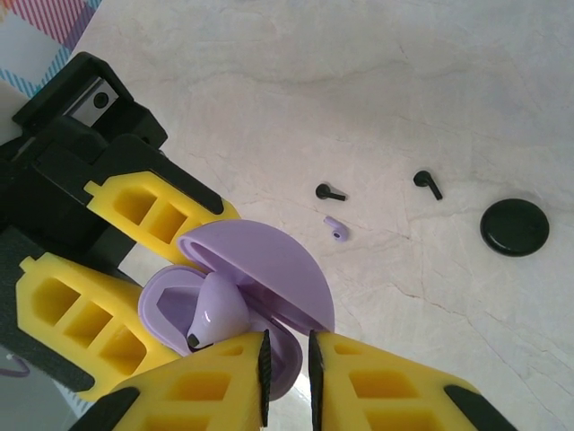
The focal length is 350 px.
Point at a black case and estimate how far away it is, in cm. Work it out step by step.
Pixel: (514, 226)
Edges: (514, 198), (514, 256)
Size in pixels = 256 - 198 = 58 px
Physical size ≈ 4.8 cm
Depth = focal length · physical size / size in pixels = 350 · 4.8 / 58 = 29.0 cm
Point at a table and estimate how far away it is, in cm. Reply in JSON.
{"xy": [430, 108], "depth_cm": 35.0}
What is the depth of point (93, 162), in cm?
10.4
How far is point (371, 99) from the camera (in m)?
0.38
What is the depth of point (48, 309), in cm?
9.5
